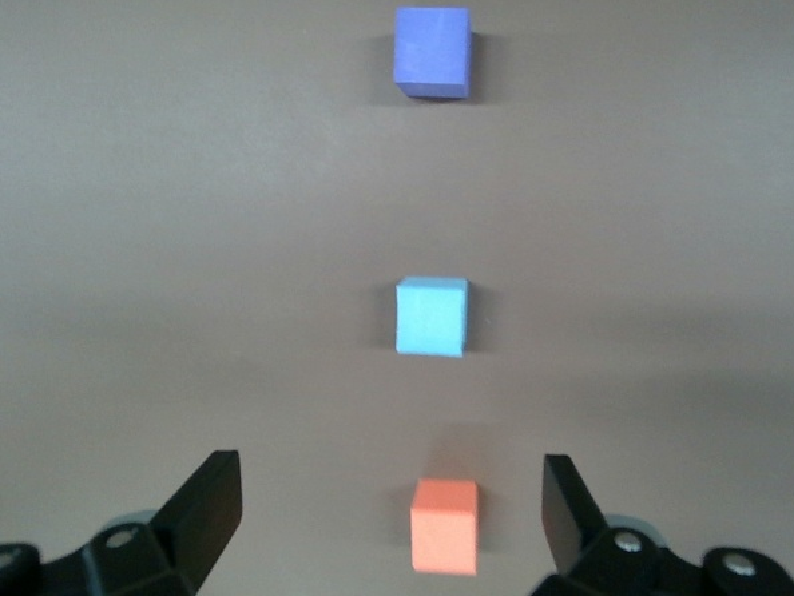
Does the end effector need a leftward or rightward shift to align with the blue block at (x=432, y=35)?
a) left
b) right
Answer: b) right
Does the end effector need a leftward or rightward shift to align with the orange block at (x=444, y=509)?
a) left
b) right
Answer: b) right
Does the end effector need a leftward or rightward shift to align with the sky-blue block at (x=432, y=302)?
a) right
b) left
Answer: a) right
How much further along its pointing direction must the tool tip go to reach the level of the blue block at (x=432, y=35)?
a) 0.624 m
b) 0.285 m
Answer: b) 0.285 m
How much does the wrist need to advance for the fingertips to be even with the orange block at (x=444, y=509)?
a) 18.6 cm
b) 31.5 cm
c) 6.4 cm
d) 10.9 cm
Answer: b) 31.5 cm
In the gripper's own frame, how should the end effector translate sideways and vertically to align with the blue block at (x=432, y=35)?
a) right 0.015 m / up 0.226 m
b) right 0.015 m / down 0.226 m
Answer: a) right 0.015 m / up 0.226 m
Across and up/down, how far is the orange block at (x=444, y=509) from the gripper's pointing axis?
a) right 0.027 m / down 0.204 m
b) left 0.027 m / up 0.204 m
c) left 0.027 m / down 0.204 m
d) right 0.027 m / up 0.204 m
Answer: a) right 0.027 m / down 0.204 m
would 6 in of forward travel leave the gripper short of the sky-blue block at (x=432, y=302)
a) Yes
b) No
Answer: a) Yes
